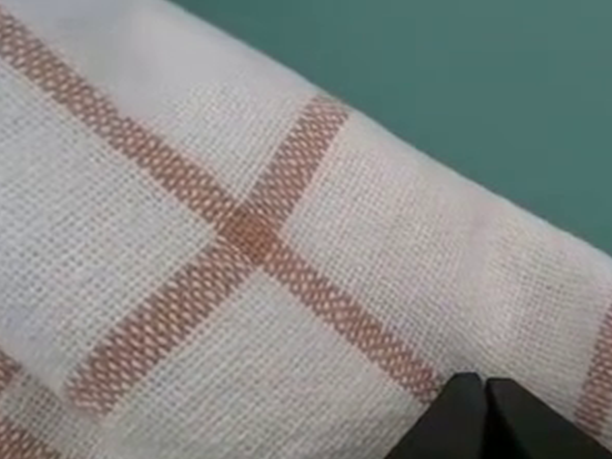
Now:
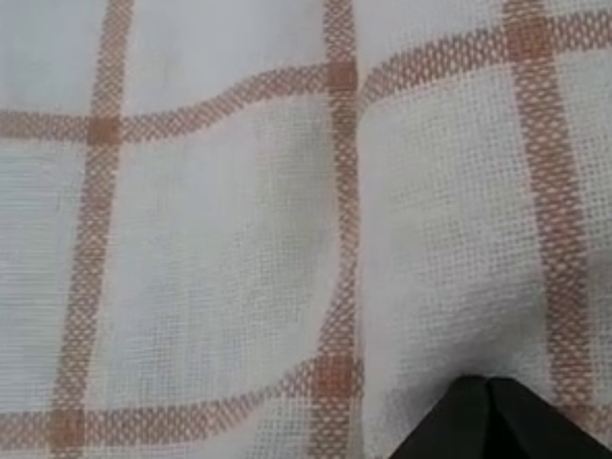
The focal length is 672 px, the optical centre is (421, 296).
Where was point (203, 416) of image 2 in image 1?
out of view
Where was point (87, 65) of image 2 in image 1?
out of view
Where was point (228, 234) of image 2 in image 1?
out of view
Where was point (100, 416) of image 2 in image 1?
out of view
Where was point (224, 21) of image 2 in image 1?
out of view
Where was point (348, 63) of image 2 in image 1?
out of view
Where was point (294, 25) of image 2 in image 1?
out of view
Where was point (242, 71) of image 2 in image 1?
out of view
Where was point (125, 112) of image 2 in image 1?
out of view
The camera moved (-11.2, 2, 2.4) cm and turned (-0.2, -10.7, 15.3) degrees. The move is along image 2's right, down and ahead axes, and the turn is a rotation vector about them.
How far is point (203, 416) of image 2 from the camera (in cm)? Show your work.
In image 1: out of view, so can't triangulate
Estimated depth ≈ 11.4 cm
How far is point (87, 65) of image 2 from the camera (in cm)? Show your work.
In image 1: out of view, so can't triangulate
Estimated depth ≈ 13.3 cm
